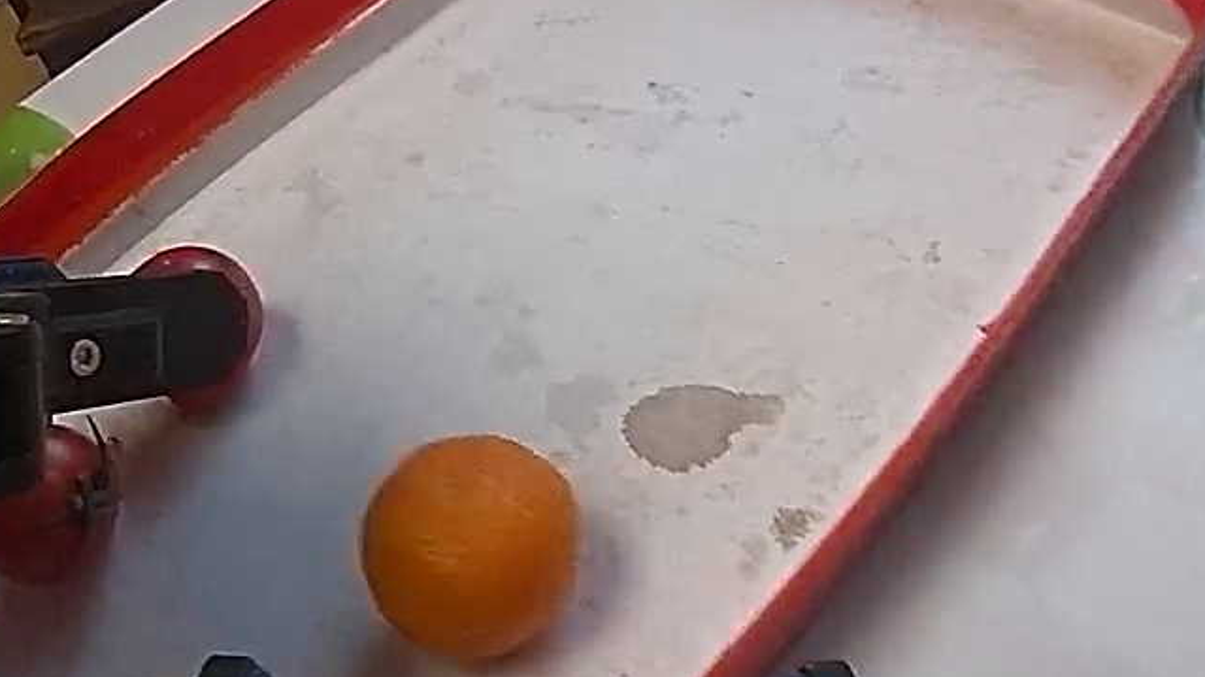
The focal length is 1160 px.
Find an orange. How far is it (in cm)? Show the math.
Pixel: (472, 530)
Edges: (467, 436), (467, 660)
Size in the image = 660 - 436 = 224 px
Physical size ≈ 3.5 cm
Depth = focal length * physical size / size in the image = 1160 * 3.5 / 224 = 18.1 cm
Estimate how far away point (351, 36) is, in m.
0.31
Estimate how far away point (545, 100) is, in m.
0.28
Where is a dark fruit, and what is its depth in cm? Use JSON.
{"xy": [33, 538], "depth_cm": 20.1}
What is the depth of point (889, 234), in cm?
22.7
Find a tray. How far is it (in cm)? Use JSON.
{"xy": [681, 155], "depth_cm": 25.6}
